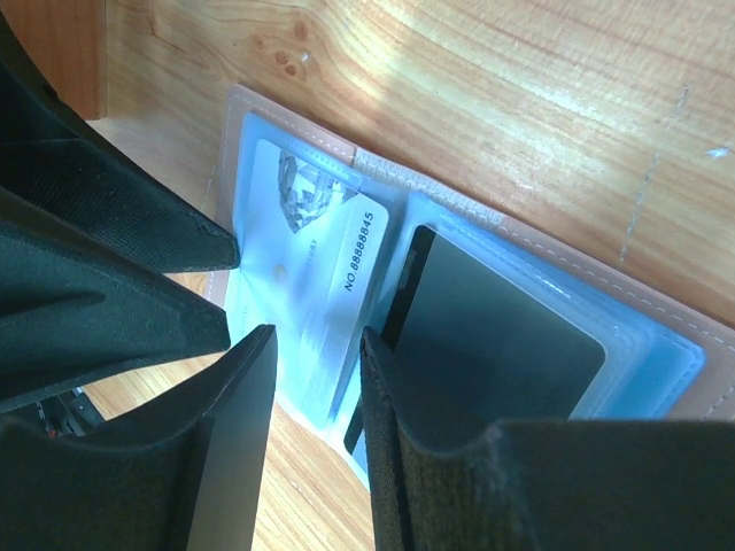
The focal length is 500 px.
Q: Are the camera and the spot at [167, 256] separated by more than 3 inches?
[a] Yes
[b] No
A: a
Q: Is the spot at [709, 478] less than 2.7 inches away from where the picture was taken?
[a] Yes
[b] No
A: a
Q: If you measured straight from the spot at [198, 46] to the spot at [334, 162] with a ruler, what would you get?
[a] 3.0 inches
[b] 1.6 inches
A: a
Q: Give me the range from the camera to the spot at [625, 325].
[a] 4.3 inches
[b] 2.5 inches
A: a
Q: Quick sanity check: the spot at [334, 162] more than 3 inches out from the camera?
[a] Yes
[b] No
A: a
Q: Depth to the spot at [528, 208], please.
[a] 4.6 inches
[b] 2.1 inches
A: a
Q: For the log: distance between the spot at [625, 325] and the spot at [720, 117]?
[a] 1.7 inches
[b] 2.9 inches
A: a
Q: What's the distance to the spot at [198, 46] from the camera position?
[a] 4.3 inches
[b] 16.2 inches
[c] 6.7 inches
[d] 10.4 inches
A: c
